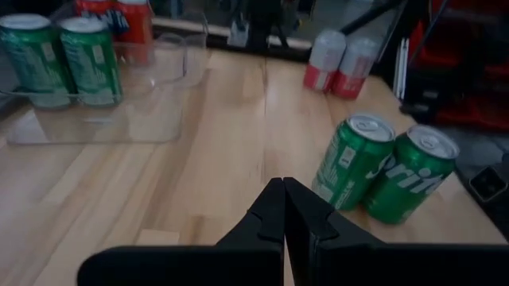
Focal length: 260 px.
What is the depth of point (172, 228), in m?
0.29
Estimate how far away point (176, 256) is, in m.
0.04
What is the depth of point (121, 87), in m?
0.45
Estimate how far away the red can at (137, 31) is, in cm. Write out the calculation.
Actual span ≈ 6.7 cm
Opposite edges: (117, 33), (152, 31)
Apparent span = √((152 − 117)² + (33 − 31)²) = 35 px
Depth = focal length × actual span ÷ apparent span = 260 × 6.7 ÷ 35 = 49.8 cm
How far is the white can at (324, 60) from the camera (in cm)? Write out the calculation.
Actual span ≈ 12.5 cm
Opposite edges: (315, 89), (334, 31)
Apparent span = √((334 − 315)² + (89 − 31)²) = 61 px
Depth = focal length × actual span ÷ apparent span = 260 × 12.5 ÷ 61 = 53.3 cm
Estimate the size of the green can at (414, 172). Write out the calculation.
Actual span ≈ 12.7 cm
Opposite edges: (388, 223), (437, 130)
Apparent span = √((437 − 388)² + (223 − 130)²) = 105 px
